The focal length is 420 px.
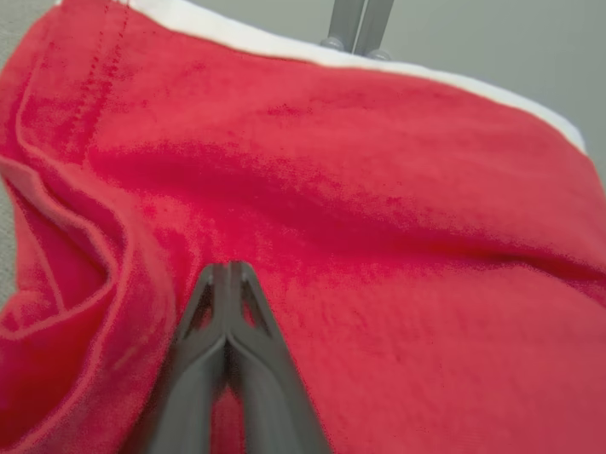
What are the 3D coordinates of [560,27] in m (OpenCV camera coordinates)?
(0.275, -0.216, 0.521)

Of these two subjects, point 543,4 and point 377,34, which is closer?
point 543,4

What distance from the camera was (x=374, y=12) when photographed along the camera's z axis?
1.893ft

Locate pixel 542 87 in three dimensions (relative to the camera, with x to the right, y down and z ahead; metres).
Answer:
(0.278, -0.165, 0.565)

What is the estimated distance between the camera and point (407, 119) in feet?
0.416

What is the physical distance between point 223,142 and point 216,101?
16 mm

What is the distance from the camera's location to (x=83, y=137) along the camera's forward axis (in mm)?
108

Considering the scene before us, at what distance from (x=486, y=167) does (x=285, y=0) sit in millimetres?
569

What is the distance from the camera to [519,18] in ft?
1.732

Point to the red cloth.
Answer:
(348, 192)

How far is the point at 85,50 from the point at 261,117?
0.175 ft

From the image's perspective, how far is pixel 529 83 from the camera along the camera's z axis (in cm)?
56.7

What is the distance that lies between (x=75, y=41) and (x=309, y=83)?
0.067 m

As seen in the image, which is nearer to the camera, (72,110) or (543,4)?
(72,110)

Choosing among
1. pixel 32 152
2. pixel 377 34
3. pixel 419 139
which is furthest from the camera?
pixel 377 34

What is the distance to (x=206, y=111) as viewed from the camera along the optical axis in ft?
0.379

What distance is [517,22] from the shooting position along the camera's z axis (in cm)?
53.2

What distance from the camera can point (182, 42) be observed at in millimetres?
123
